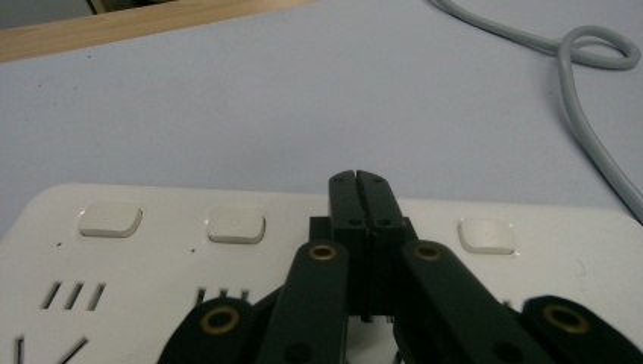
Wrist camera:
depth of the spot at 536,134 relative to the spot at 72,243, how much more
Answer:
83 mm
depth of the spot at 481,97 relative to the spot at 464,214, how much more
Answer:
88 mm
depth of the spot at 589,85 relative to the spot at 567,246, how much more
Answer:
108 mm
Guess how far the spot at 196,285 is from the lens.
Answer:
97 mm
how far apart the spot at 567,246 and the spot at 536,134
Answer:
98 mm
